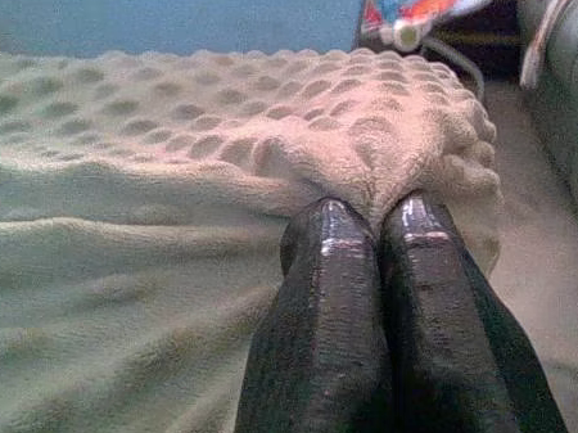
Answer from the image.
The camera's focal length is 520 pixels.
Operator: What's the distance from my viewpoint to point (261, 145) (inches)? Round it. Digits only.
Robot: 5
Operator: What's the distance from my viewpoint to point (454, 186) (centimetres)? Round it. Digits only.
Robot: 11
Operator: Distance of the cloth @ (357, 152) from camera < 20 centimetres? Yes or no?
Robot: Yes.
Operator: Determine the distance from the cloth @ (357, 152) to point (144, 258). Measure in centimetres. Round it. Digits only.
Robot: 5
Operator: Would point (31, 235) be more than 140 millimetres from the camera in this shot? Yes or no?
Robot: No.
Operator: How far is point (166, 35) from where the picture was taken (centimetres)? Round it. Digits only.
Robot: 43
